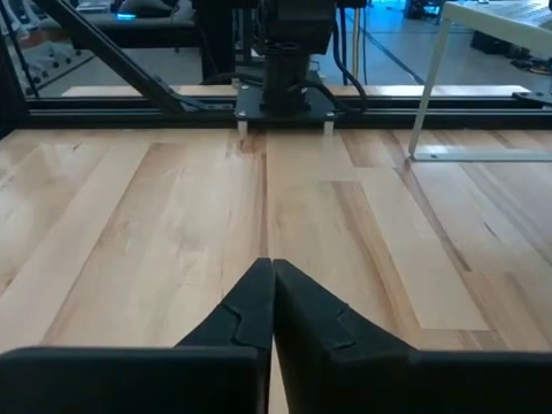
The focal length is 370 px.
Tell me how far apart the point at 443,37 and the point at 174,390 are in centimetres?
39.3

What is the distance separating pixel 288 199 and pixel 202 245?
9.8 centimetres

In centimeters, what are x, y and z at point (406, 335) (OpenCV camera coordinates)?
(7.8, 7.8, 23.3)

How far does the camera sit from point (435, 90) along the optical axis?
0.591 meters

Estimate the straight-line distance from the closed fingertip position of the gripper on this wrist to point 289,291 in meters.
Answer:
0.028

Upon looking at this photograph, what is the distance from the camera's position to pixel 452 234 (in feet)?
1.043

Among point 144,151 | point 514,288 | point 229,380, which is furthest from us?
point 144,151

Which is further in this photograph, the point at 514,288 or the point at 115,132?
the point at 115,132

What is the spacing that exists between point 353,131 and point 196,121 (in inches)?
7.96

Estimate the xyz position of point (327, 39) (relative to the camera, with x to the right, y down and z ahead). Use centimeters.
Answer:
(5.7, -19.1, 43.2)

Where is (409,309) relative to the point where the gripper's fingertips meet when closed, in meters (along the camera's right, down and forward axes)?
(0.086, 0.048, 0.139)

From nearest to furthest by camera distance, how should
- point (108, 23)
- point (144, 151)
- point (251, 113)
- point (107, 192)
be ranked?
point (107, 192) < point (144, 151) < point (251, 113) < point (108, 23)

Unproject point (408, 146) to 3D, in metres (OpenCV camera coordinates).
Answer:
(0.145, -0.066, 0.424)

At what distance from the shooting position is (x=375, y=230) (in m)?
0.316

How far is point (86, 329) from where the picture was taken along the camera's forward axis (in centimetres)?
22.1

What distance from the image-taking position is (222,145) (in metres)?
0.442

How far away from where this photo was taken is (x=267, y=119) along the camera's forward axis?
455mm

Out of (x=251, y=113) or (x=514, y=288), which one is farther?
(x=251, y=113)

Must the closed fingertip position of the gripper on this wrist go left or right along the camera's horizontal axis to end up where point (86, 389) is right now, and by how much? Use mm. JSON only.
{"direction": "left", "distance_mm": 17}

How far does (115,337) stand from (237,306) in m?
0.181

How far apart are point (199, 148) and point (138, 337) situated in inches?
10.17

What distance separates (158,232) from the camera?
30.2 centimetres

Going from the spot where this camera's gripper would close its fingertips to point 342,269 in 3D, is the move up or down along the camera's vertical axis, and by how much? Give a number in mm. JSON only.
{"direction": "down", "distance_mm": 27}

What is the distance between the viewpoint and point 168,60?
0.861m

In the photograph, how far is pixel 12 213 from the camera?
0.316 m
